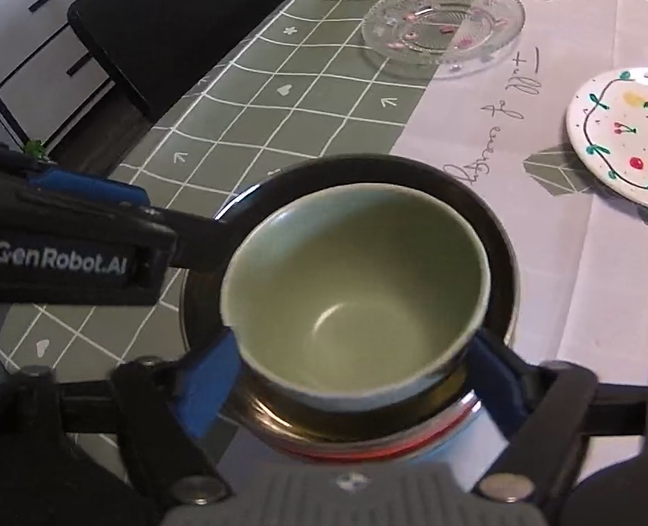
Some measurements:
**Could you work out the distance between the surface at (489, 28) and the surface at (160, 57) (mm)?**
309mm or so.

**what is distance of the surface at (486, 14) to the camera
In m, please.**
About 0.427m.

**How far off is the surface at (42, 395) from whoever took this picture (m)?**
Maybe 0.080m.

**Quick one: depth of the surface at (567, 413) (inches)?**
That's 3.0in.

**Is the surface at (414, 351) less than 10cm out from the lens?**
no

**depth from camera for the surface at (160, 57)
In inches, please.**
That's 18.1in.

